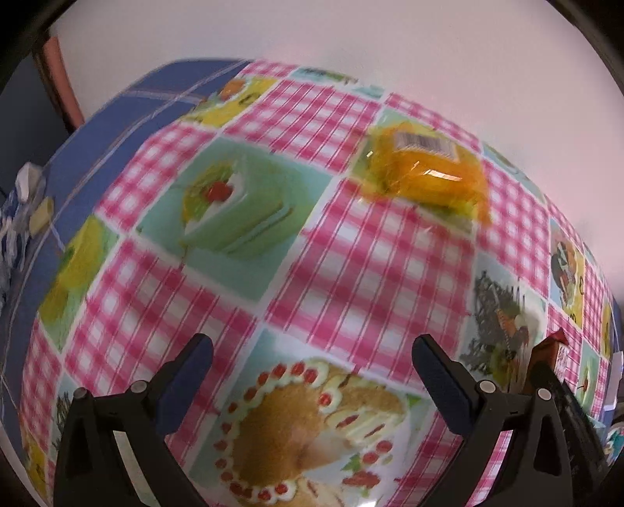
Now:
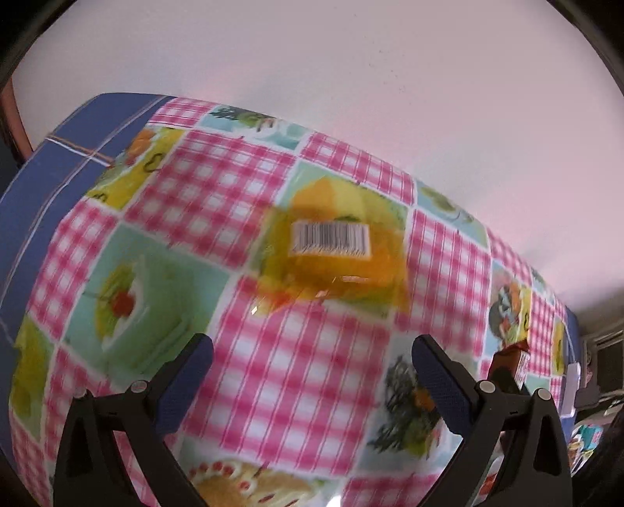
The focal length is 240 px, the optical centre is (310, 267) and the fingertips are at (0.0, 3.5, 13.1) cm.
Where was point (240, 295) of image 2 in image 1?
[343, 192]
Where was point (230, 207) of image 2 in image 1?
[328, 131]
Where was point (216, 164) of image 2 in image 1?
[311, 103]
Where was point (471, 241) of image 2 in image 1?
[530, 194]
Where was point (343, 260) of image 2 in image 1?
[438, 160]
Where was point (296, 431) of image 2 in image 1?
[394, 328]
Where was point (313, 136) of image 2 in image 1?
[392, 93]
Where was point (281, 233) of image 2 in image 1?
[379, 146]
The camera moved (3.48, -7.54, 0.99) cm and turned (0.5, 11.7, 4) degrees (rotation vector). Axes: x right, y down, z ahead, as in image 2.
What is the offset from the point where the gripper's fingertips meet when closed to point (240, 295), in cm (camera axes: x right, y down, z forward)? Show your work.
In image 1: (343, 192)
Lens distortion: small
With the camera's turn undone = (343, 192) rotated by (-0.5, -11.7, -4) degrees = (289, 194)
Disparity in y = 194 - 295 = -101 px
Pixels from centre = 194 - 267 = -73 px
Depth = (focal length * move down - pixels from centre * move ahead) / disparity = (240 * (-7.54) - (-73) * 0.99) / (-101) = (-1809.6 - (-72.27)) / (-101) = -1737.33 / (-101) = 17.2 cm
Right of the camera ≈ -5.2 cm
Down from the camera ≈ 2.0 cm
From the fingertips = (right, down, depth) - fingertips = (-5.2, 2.0, 17.2) - (0.0, 3.5, 13.1) = (-5.2, -1.5, 4.1) cm
Between the fingers? no
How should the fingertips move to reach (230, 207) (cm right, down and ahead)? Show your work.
In image 1: (328, 131)
Lens distortion: too large to triangulate
Estimated depth ≈ 18.8 cm
Right of the camera ≈ -6.7 cm
Down from the camera ≈ -5.0 cm
From the fingertips = (right, down, depth) - fingertips = (-6.7, -5.0, 18.8) - (0.0, 3.5, 13.1) = (-6.7, -8.5, 5.7) cm
Between the fingers? no
